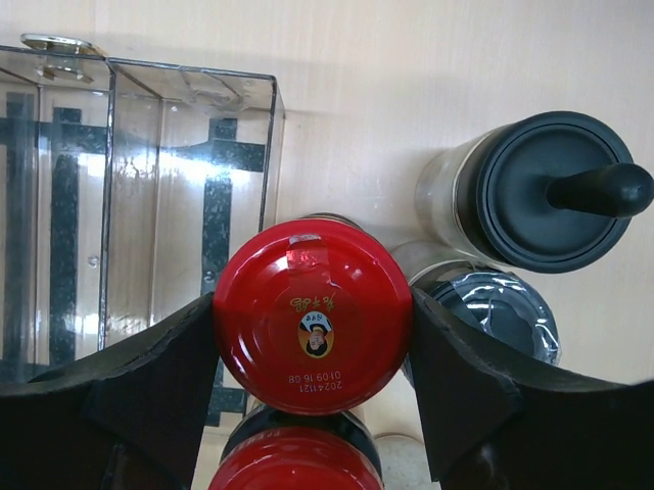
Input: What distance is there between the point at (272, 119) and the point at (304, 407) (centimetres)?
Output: 13.2 cm.
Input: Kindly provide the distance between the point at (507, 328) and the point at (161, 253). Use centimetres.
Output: 21.0 cm.
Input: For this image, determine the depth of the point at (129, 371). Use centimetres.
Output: 7.8 cm.
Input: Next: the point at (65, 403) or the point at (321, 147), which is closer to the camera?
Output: The point at (65, 403).
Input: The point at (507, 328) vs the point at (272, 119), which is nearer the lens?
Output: The point at (507, 328).
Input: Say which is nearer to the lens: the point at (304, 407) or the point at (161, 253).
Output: The point at (304, 407).
